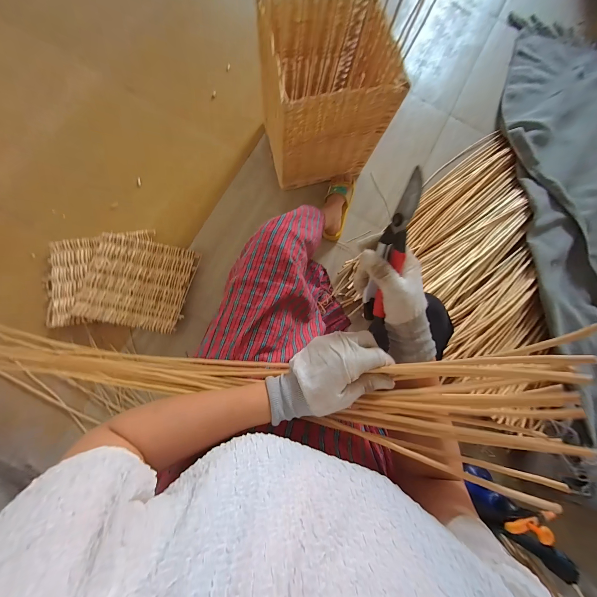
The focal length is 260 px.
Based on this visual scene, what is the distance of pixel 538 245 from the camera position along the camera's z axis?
895mm

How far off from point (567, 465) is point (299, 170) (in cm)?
116.9

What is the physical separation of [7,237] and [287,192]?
89.5 cm

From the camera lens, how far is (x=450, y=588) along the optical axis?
0.20 metres

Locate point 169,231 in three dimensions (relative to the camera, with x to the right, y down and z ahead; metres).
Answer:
(-0.458, -0.236, 0.913)

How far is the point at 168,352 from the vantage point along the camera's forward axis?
828 millimetres

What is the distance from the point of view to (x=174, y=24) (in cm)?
99.4

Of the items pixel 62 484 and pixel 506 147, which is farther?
pixel 506 147

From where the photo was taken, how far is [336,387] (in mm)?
293

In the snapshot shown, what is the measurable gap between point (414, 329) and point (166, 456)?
0.32 meters

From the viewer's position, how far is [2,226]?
2.627 feet

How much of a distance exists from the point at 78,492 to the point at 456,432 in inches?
14.96

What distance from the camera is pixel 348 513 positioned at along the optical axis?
0.21 m

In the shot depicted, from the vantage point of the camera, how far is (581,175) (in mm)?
992

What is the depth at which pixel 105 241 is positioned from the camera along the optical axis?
0.83 metres

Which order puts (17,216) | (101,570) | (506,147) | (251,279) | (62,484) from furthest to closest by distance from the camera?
(506,147)
(17,216)
(251,279)
(62,484)
(101,570)

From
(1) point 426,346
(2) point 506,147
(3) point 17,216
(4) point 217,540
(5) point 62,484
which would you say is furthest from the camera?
(2) point 506,147

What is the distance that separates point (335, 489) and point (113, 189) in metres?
1.08

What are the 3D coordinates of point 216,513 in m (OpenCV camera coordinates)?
(-0.057, 0.149, 0.179)

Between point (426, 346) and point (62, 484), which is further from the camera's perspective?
point (426, 346)

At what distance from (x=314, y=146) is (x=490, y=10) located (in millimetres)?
1128

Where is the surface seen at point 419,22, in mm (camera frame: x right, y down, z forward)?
(491, -1120, 1045)

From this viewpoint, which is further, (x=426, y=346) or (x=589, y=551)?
(x=589, y=551)
